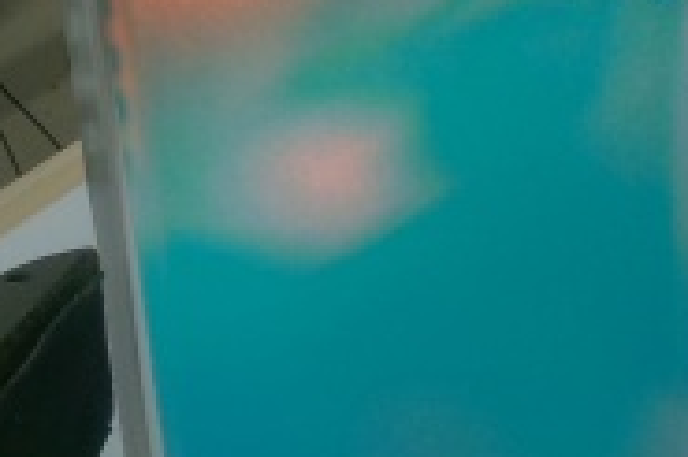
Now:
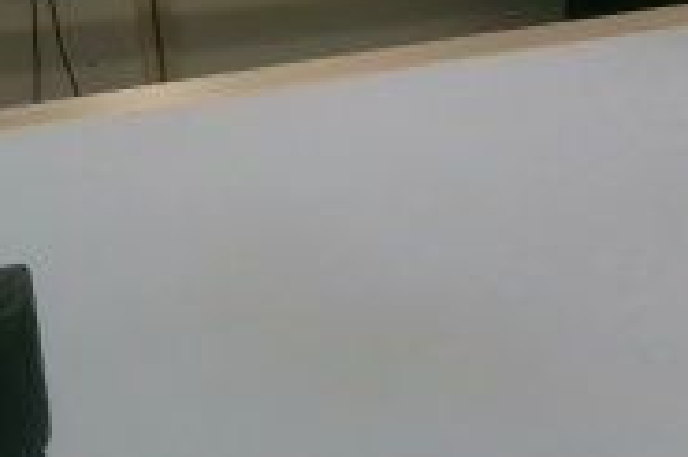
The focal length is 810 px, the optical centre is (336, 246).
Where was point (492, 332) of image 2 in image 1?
out of view
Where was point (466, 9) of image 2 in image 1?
out of view
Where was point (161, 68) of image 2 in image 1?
hidden
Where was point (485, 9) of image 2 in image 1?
out of view
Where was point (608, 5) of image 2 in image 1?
out of view
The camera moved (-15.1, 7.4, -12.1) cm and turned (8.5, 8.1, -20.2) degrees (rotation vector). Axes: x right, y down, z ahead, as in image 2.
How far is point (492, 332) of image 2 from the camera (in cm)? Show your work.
Same point in image 1: out of view, so can't triangulate
Depth by eye ~ 26.3 cm
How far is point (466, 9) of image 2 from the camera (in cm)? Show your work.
Same point in image 1: out of view, so can't triangulate
Depth by eye ~ 182.7 cm
